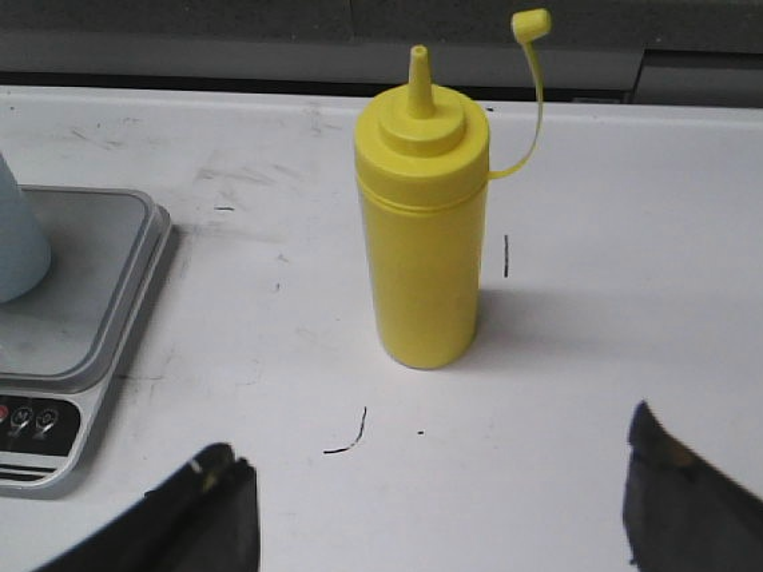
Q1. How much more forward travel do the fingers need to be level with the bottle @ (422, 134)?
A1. around 181 mm

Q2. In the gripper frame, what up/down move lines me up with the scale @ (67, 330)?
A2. down: 78 mm

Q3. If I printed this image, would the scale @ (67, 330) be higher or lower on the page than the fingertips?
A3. higher

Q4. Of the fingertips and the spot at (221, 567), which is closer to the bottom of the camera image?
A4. the spot at (221, 567)

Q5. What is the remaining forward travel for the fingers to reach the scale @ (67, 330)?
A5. around 255 mm

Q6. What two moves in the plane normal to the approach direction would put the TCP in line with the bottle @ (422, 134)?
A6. left: 5 mm, up: 42 mm

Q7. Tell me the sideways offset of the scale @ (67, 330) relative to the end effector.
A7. left: 211 mm

